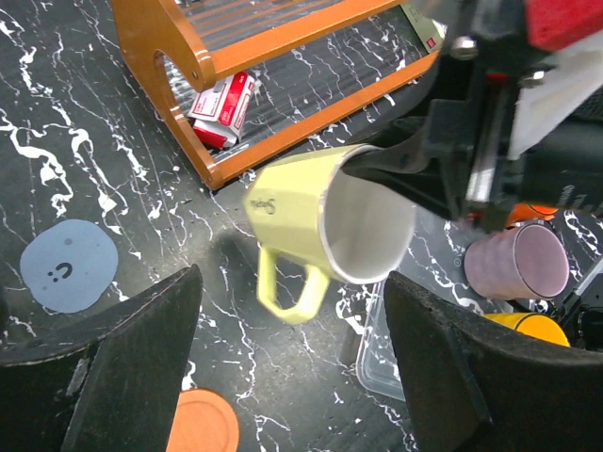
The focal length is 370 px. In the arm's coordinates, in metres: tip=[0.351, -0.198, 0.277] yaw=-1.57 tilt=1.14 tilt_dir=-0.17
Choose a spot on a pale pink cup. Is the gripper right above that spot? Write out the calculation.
Pale pink cup: pixel (520, 263)
Where the gripper would land: (209, 301)
Error right in the picture: about 0.342 m
Error up in the picture: about 0.047 m
Picture right, in the arm's axes = (cos(yaw), sin(yaw)) = (cos(-1.57), sin(-1.57)) = (0.001, -1.000)
Picture up, in the arm's axes = (-sin(yaw), cos(yaw)) = (1.000, 0.001)
Move = error right * picture right + error up * picture up = 0.342 * (0.001, -1.000) + 0.047 * (1.000, 0.001) = (0.047, -0.342) m
New position = tip + move = (0.351, -0.198) + (0.047, -0.342) = (0.398, -0.540) m
Length of the move = sqrt(0.047^2 + (-0.342)^2) = 0.345 m
Lined up (within 0.02 m)? 0.345 >= 0.02, so no
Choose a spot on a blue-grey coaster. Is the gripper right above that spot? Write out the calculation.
Blue-grey coaster: pixel (70, 263)
Where the gripper would land: (209, 301)
Error right in the picture: about -0.135 m
Error up in the picture: about 0.034 m
Picture right, in the arm's axes = (cos(yaw), sin(yaw)) = (cos(-1.57), sin(-1.57)) = (0.001, -1.000)
Picture up, in the arm's axes = (-sin(yaw), cos(yaw)) = (1.000, 0.001)
Move = error right * picture right + error up * picture up = -0.135 * (0.001, -1.000) + 0.034 * (1.000, 0.001) = (0.034, 0.135) m
New position = tip + move = (0.351, -0.198) + (0.034, 0.135) = (0.385, -0.063) m
Length of the move = sqrt(0.034^2 + 0.135^2) = 0.139 m
Lined up (within 0.02 m)? 0.139 >= 0.02, so no
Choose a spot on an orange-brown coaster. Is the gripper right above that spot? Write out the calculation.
Orange-brown coaster: pixel (205, 424)
Where the gripper would land: (209, 301)
Error right in the picture: about 0.002 m
Error up in the picture: about -0.118 m
Picture right, in the arm's axes = (cos(yaw), sin(yaw)) = (cos(-1.57), sin(-1.57)) = (0.001, -1.000)
Picture up, in the arm's axes = (-sin(yaw), cos(yaw)) = (1.000, 0.001)
Move = error right * picture right + error up * picture up = 0.002 * (0.001, -1.000) + (-0.118) * (1.000, 0.001) = (-0.118, -0.002) m
New position = tip + move = (0.351, -0.198) + (-0.118, -0.002) = (0.233, -0.200) m
Length of the move = sqrt((-0.118)^2 + (-0.002)^2) = 0.118 m
Lined up (within 0.02 m)? 0.118 >= 0.02, so no
